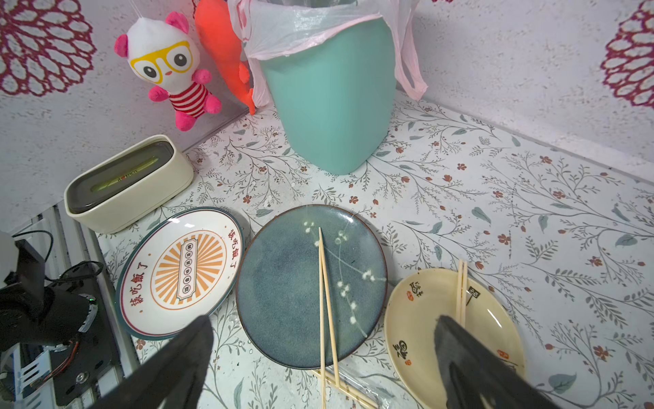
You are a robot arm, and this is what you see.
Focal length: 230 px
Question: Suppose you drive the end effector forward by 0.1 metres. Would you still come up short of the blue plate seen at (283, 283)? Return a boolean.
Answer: true

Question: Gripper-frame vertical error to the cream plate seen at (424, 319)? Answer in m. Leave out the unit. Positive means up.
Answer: -0.18

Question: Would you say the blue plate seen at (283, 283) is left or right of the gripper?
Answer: left

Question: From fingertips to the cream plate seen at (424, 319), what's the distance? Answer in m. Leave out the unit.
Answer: 0.26

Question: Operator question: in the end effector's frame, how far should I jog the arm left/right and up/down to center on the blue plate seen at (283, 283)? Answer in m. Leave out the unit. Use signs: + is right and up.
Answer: -0.06, -0.17

